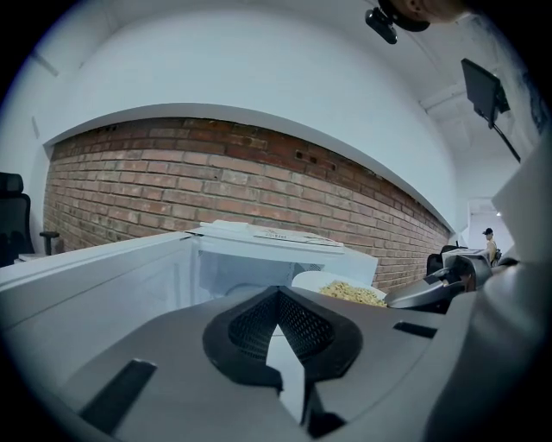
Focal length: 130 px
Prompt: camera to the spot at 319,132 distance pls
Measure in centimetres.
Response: 45.0 centimetres

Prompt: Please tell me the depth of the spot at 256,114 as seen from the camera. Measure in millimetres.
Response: 405 millimetres

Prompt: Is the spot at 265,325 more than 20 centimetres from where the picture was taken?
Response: no

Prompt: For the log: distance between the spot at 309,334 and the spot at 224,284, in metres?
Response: 0.438 metres

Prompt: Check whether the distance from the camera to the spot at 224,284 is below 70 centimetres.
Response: yes

